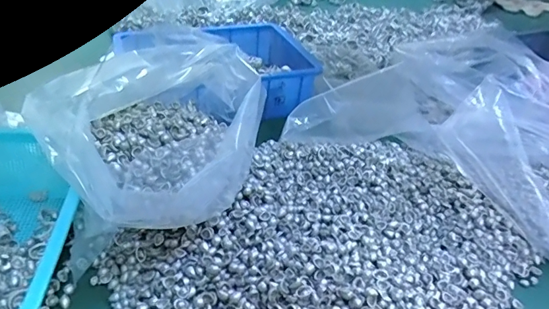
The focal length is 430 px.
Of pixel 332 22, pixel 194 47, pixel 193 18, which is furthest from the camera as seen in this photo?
pixel 332 22

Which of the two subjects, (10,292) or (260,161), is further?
(260,161)

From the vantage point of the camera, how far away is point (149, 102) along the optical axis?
0.531m

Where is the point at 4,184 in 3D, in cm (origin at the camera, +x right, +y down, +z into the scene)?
(-31.9, 3.5, 50.3)

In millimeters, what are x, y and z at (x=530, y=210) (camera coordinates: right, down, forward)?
(295, 64, 492)

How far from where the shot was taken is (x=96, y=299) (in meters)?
0.401

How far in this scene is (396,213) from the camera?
1.646 feet

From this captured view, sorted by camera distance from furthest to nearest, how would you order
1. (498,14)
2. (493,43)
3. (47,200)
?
(498,14) → (493,43) → (47,200)

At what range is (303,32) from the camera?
91.2 centimetres

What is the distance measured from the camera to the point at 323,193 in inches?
19.97

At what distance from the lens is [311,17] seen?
1007mm

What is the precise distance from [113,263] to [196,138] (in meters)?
0.154

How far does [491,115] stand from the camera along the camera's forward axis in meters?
0.493

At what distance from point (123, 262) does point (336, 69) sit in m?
0.545

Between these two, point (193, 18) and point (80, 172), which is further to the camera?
point (193, 18)

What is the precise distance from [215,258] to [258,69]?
0.416m

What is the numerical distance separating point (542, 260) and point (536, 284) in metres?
0.035

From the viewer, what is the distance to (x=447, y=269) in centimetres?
44.4

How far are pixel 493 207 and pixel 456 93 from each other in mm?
200

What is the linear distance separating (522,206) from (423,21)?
2.185 feet

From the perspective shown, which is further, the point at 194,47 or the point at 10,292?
the point at 194,47

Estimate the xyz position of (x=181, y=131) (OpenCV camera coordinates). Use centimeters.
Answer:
(-10.3, -2.5, 47.2)

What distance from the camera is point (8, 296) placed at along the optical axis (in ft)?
1.263
